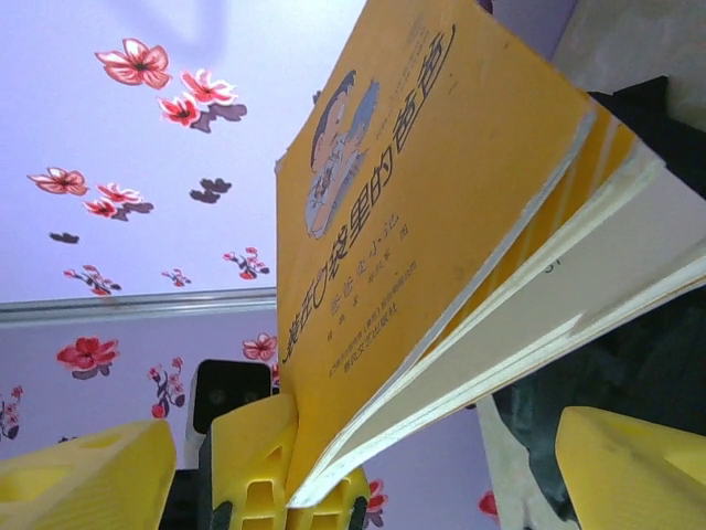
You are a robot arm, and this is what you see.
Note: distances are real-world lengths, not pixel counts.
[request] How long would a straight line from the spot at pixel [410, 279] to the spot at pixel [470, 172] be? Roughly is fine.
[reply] 3 cm
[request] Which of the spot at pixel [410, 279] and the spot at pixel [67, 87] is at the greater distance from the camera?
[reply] the spot at pixel [67, 87]
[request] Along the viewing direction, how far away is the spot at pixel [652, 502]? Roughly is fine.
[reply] 6 cm
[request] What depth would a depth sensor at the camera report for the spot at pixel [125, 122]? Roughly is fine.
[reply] 49 cm
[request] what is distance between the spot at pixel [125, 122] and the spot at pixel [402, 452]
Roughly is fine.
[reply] 66 cm
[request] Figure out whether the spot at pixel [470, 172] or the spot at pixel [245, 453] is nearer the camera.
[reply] the spot at pixel [470, 172]
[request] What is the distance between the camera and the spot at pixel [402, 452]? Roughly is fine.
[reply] 76 cm
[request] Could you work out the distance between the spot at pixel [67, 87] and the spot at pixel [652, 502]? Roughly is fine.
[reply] 57 cm
